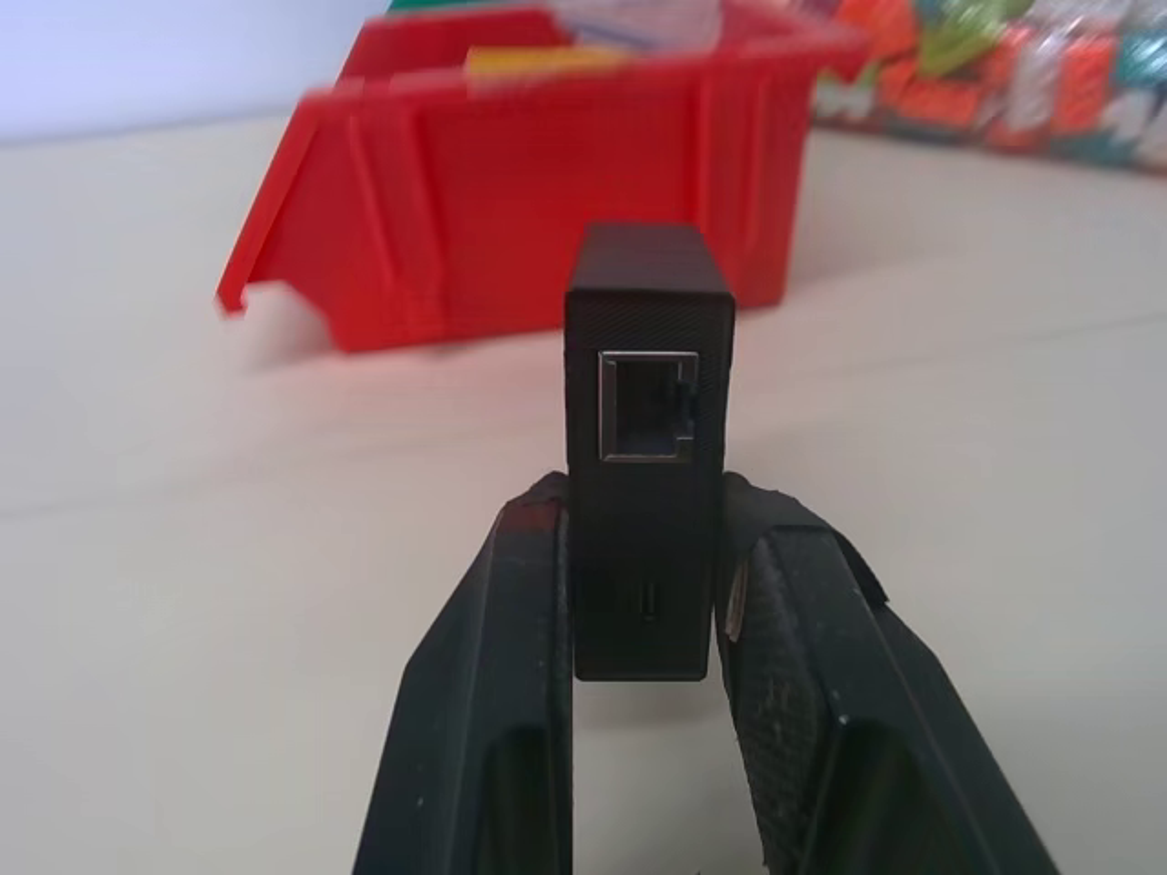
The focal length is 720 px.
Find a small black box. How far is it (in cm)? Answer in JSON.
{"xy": [650, 456], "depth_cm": 8.3}
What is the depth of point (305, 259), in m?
0.21
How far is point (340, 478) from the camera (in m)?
0.18
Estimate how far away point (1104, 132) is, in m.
0.29
